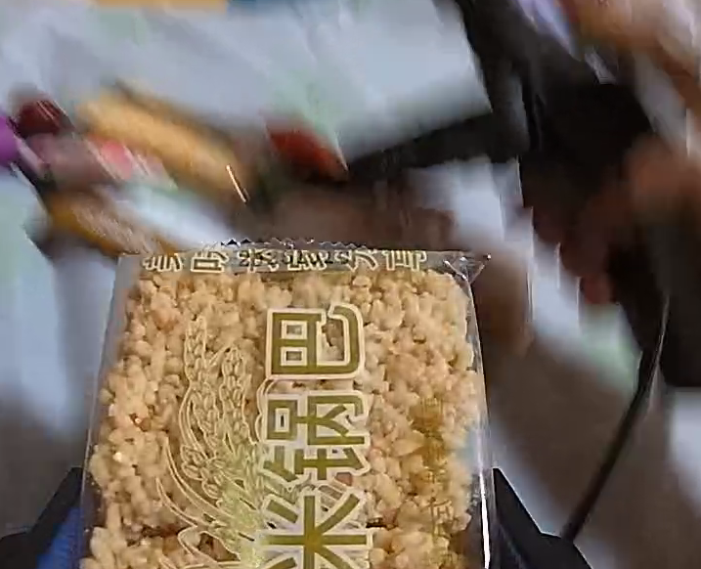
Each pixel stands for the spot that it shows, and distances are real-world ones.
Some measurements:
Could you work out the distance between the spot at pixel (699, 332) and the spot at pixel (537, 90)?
0.106 meters.
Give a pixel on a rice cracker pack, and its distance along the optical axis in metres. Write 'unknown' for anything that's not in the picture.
(284, 512), 0.099 meters
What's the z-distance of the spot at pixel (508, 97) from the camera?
0.197 meters.
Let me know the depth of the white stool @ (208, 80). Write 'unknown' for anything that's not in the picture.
unknown
